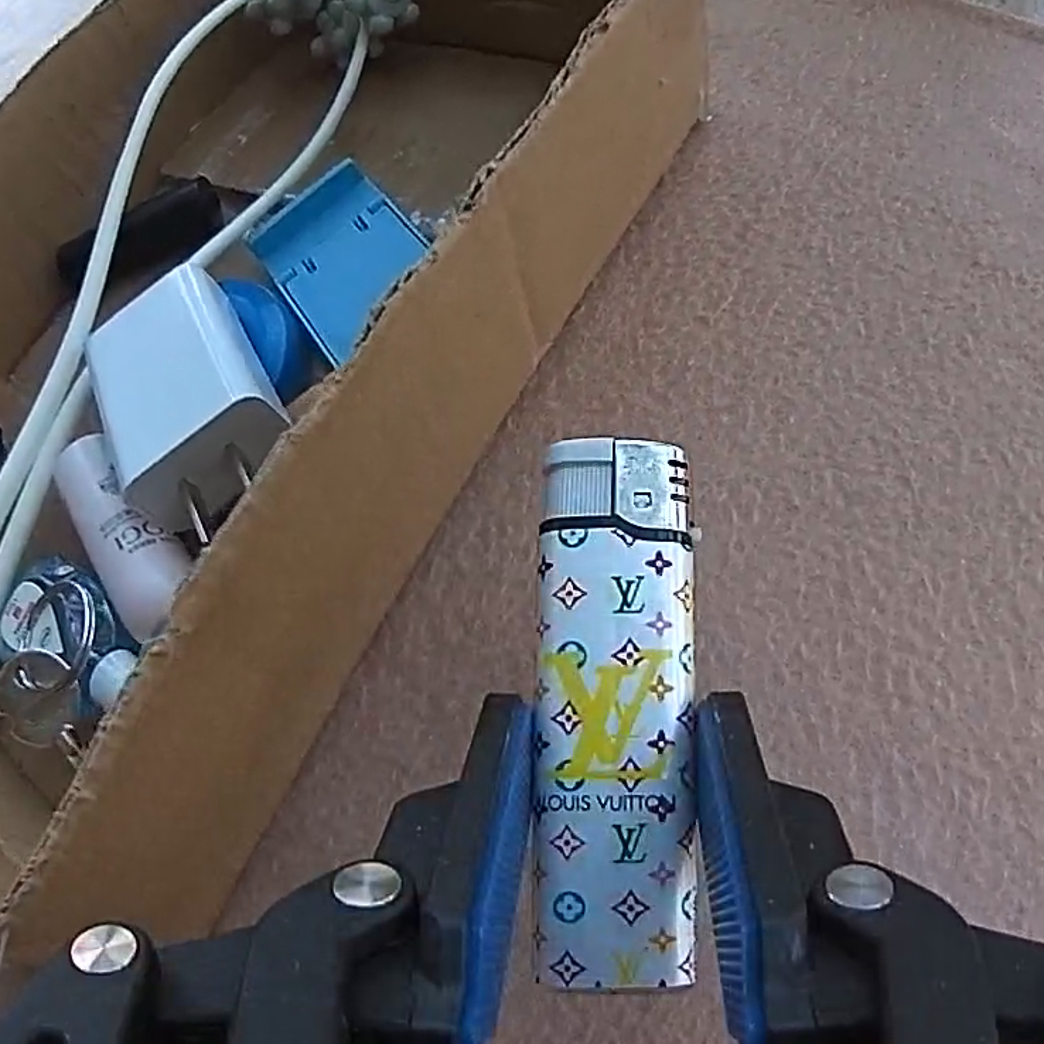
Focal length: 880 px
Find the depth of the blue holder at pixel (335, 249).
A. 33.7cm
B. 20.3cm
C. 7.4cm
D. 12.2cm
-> B.
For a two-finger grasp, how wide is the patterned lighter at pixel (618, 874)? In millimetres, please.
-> 21mm
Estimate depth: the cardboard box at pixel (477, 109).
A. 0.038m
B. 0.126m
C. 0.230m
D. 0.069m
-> C.
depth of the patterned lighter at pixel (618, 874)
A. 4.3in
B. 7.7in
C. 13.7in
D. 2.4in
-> A.
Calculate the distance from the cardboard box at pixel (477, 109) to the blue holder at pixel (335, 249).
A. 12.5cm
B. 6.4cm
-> B.
